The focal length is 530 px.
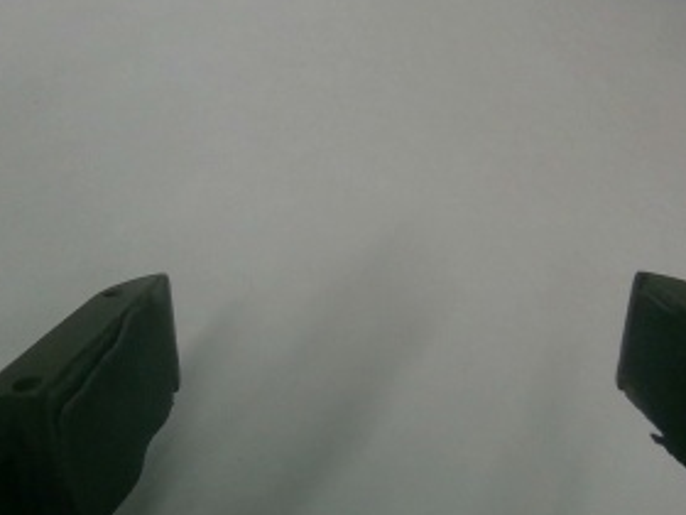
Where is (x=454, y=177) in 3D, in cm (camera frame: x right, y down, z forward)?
(3.6, -2.6, 17.2)

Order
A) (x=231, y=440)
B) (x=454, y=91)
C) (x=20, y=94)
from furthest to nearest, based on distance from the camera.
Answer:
(x=454, y=91) > (x=20, y=94) > (x=231, y=440)

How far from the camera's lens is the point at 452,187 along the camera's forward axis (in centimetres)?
17.0

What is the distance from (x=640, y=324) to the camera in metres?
0.088

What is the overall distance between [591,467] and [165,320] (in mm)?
119

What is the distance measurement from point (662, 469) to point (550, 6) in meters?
0.192

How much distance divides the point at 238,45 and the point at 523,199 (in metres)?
0.105

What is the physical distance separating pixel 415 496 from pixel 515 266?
76 millimetres

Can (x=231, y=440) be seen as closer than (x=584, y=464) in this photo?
Yes

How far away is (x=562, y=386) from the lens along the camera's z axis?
15.0cm

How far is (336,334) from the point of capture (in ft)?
0.447

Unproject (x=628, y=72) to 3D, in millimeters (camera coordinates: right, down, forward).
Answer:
(124, -81, 231)

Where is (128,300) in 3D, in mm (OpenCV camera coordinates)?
(-33, 7, 82)

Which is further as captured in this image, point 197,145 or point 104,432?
point 197,145

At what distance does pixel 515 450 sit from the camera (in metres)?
0.137

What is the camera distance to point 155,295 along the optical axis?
0.086m

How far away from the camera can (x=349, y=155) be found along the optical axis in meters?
0.163

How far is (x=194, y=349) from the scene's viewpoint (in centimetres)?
12.4

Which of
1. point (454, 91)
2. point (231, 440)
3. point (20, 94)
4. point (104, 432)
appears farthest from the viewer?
point (454, 91)

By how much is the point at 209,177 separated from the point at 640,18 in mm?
230

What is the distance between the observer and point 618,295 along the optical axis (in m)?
0.172

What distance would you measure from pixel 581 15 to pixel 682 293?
7.88 inches
